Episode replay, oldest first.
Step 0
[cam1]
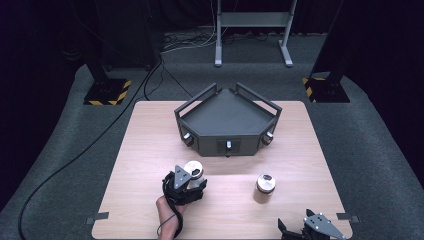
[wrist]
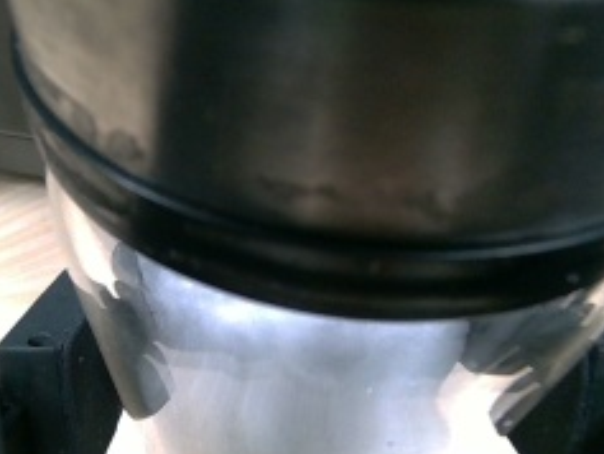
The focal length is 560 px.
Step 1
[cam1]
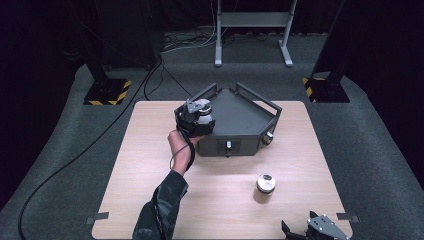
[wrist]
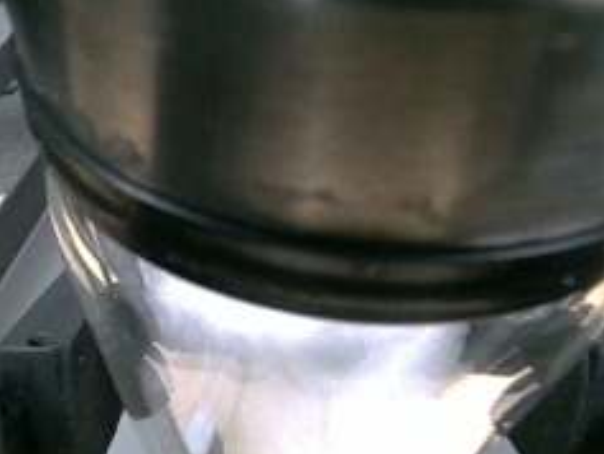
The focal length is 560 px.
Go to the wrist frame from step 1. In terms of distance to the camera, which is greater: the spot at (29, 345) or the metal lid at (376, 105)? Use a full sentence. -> Of the spot at (29, 345) and the metal lid at (376, 105), the more distant from the viewpoint is the spot at (29, 345).
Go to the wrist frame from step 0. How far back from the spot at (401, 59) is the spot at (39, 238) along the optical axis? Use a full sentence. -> The depth of the spot at (39, 238) exceeds that of the spot at (401, 59) by 0.179 metres.
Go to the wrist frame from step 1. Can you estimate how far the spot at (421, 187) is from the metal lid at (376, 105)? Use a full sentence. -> In the real scene, the metal lid at (376, 105) and the spot at (421, 187) are separated by 0.007 metres, point to point.
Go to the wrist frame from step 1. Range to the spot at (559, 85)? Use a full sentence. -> The spot at (559, 85) has a depth from the camera of 0.039 metres.
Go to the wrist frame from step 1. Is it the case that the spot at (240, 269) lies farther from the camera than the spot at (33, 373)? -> nope
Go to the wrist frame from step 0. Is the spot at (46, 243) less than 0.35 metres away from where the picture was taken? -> yep
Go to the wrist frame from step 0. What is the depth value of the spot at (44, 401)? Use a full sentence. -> The camera is separated from the spot at (44, 401) by 0.068 metres.
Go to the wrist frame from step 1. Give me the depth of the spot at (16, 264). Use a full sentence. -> The z-distance from the camera to the spot at (16, 264) is 0.175 metres.
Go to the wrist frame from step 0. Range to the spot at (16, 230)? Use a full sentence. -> From the lens, the spot at (16, 230) is about 0.217 metres away.
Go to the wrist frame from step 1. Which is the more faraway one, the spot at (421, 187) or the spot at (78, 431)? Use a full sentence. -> Of the spot at (421, 187) and the spot at (78, 431), the more remote from the camera is the spot at (78, 431).
